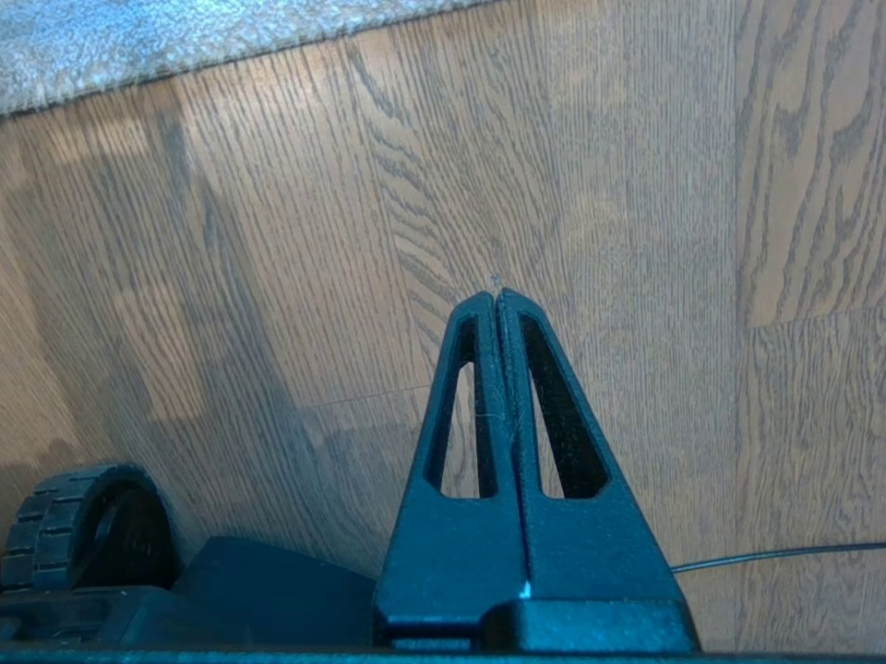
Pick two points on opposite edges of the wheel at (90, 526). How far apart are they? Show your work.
Actual size ≈ 12.8 cm
Edges: (10, 529), (169, 525)
Size in pixels = √((169 - 10)² + (529 - 525)²) = 159 px
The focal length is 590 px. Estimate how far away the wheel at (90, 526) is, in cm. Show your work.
Depth = focal length · actual size / size in pixels = 590 · 12.8 / 159 = 47.5 cm
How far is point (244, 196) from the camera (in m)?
0.432
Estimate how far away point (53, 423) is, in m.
0.516
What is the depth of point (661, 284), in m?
0.452
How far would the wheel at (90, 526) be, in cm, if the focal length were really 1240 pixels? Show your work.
Depth = focal length · actual size / size in pixels = 1240 · 12.8 / 159 = 99.8 cm
